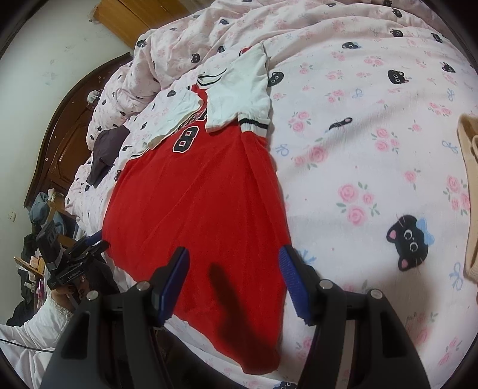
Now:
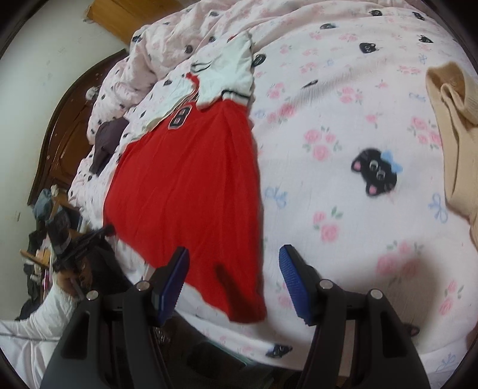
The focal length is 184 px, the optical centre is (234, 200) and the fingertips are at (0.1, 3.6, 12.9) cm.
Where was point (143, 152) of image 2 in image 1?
[145, 174]
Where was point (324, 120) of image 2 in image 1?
[361, 173]
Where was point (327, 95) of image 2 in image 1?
[361, 138]
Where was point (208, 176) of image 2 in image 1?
[224, 223]
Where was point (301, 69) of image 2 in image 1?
[327, 97]
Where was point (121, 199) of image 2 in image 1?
[121, 223]
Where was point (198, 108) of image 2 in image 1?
[207, 131]
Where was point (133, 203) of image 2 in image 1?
[134, 233]
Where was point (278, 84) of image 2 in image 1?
[301, 113]
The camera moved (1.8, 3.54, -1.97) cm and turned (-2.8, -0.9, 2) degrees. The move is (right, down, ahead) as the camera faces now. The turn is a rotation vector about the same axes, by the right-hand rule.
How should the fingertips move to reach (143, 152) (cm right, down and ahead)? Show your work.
Same point in image 1: (145, 174)
Lens distortion: too large to triangulate
Depth ≈ 28.1 cm
Right of the camera ≈ -15.6 cm
Down from the camera ≈ -8.2 cm
Offset = (right, down, depth) - fingertips = (-15.6, -8.2, 28.1) - (0.1, 3.6, 12.9) = (-15.7, -11.8, 15.2) cm
Between the fingers? no
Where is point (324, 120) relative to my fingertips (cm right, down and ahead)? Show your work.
Same point in image 1: (361, 173)
Lens distortion: too large to triangulate
Depth ≈ 12.2 cm
Right of the camera ≈ 7.1 cm
Down from the camera ≈ -6.3 cm
Offset = (right, down, depth) - fingertips = (7.1, -6.3, 12.2) - (0.1, 3.6, 12.9) = (7.0, -9.9, -0.7) cm
Between the fingers? no
